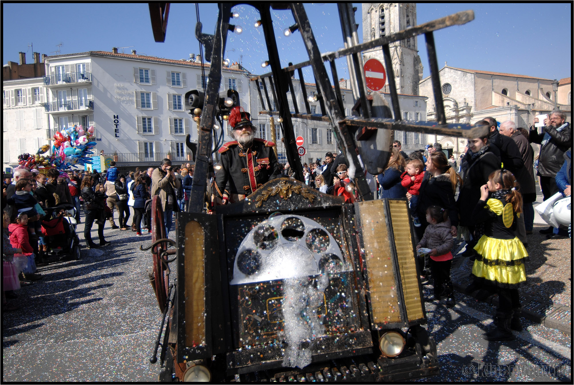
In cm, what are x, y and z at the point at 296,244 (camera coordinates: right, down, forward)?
(6, 36, 253)

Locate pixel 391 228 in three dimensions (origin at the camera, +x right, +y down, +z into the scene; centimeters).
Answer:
(69, 24, 239)

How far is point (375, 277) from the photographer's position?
92.7 inches

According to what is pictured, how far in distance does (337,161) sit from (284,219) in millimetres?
5622

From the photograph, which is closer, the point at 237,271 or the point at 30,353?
the point at 237,271

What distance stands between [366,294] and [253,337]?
78cm

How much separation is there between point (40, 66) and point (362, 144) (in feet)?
187

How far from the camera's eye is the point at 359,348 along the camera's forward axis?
2.28 meters

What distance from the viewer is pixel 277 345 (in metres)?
2.23

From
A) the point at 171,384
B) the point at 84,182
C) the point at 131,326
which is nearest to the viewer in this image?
the point at 171,384

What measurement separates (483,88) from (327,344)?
61.0m

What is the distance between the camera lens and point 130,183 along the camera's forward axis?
11.8 m

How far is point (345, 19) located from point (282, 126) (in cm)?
130

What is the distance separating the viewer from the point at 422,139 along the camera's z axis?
5231 cm

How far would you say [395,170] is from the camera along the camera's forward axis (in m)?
5.20

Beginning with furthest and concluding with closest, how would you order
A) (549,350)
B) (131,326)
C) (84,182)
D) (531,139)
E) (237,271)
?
(84,182) → (531,139) → (131,326) → (549,350) → (237,271)

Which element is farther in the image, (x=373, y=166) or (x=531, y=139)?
(x=531, y=139)

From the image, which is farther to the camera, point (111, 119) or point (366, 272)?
point (111, 119)

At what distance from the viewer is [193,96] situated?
310 cm

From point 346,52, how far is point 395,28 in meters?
62.1

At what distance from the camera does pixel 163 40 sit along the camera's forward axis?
3.07 metres

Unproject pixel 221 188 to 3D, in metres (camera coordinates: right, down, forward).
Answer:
(-0.63, -0.04, 3.49)

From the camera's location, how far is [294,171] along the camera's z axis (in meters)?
3.77
